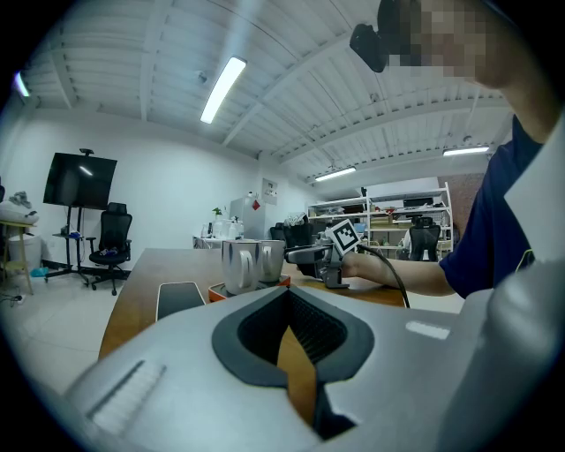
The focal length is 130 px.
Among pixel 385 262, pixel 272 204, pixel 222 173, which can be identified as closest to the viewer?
pixel 385 262

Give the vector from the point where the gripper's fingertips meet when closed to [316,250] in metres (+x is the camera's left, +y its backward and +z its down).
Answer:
(-0.068, -0.191, 0.006)

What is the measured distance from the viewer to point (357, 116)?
72.18 inches

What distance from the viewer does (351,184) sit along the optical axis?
4.21m

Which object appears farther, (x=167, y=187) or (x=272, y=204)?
(x=272, y=204)

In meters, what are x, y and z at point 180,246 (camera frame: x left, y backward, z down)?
(1.881, -2.062, 0.404)

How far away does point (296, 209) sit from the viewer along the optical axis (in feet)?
13.88

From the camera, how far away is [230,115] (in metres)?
1.99

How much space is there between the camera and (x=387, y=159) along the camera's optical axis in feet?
9.51

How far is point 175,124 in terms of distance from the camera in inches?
72.37

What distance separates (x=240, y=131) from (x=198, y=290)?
323.1cm

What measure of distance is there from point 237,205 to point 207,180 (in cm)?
84.2

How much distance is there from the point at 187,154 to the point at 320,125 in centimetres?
268.1

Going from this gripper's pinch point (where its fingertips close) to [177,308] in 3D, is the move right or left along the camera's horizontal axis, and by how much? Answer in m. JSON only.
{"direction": "left", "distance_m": 0.177}

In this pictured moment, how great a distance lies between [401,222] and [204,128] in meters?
4.79

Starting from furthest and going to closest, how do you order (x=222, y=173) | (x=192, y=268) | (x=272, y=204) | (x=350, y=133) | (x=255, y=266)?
(x=272, y=204) > (x=222, y=173) > (x=350, y=133) > (x=192, y=268) > (x=255, y=266)

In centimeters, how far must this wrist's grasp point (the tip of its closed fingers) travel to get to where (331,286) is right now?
23.9

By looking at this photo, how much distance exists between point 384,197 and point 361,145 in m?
1.69

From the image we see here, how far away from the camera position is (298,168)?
4089 millimetres

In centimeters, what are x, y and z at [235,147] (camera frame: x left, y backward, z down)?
(119.9, -292.9, -190.4)

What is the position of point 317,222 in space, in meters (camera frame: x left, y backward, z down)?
(-1.055, -4.112, -0.083)

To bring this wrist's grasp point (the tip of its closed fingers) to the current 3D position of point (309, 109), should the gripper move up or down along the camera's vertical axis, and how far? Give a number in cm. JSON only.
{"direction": "up", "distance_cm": 205.6}

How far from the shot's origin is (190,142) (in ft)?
7.04

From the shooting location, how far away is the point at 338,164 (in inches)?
145.09

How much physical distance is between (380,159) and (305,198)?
2649 mm

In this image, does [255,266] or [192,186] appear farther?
[192,186]

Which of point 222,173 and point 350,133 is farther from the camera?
point 222,173
